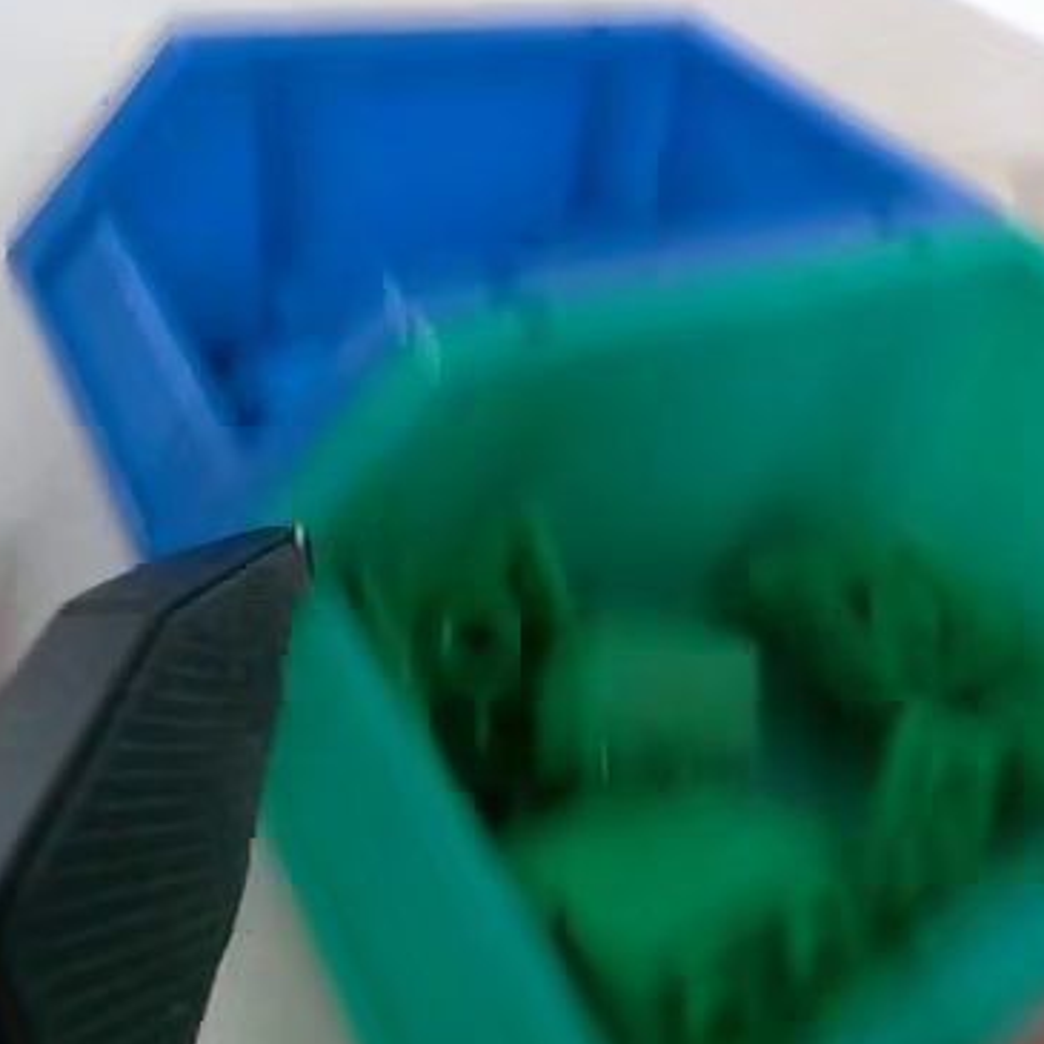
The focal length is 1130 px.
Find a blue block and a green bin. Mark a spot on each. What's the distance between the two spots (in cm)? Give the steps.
Blue block: pixel (293, 198), depth: about 27.5 cm
Green bin: pixel (959, 387), depth: about 25.3 cm
Gap in the image plane: about 16.3 cm
Depth gap = 27.5 - 25.3 = 2.2 cm
Distance = sqrt(gap in the image plane^2 + depth gap^2) = sqrt(16.3^2 + 2.2^2) = 16.4 cm
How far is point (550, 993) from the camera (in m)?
0.119
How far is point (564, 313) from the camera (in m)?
0.176
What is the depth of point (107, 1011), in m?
0.061
